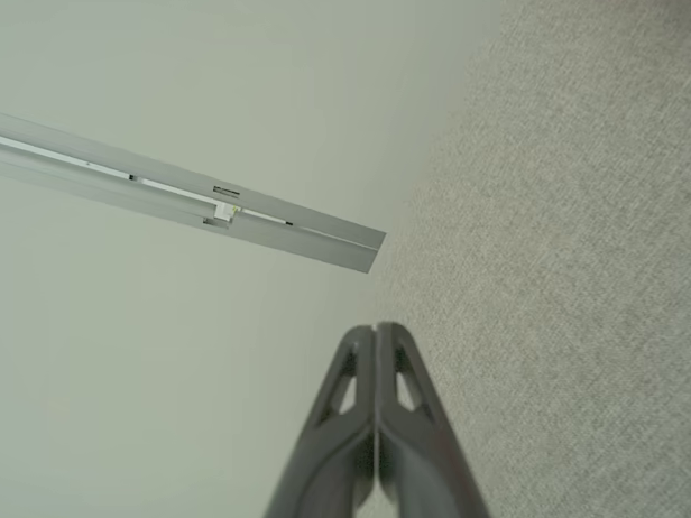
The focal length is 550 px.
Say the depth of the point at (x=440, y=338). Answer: 30.5 cm
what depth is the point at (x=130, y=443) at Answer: 96.0 cm
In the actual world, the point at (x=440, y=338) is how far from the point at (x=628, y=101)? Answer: 14.8 cm
